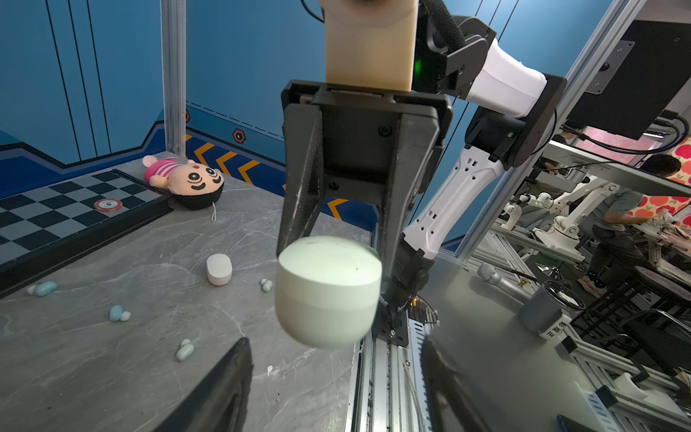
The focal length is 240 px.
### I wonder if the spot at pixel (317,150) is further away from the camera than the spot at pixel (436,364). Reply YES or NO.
YES

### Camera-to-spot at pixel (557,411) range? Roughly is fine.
0.45 m

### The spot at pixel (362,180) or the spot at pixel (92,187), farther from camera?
the spot at pixel (92,187)

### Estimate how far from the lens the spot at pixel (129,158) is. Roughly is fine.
0.71 m

